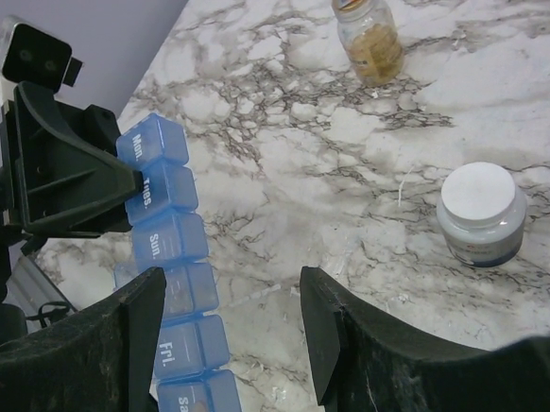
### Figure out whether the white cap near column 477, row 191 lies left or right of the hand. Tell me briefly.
Right, as far as I can tell.

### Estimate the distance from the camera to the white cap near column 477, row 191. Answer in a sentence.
Its depth is about 22.0 centimetres.

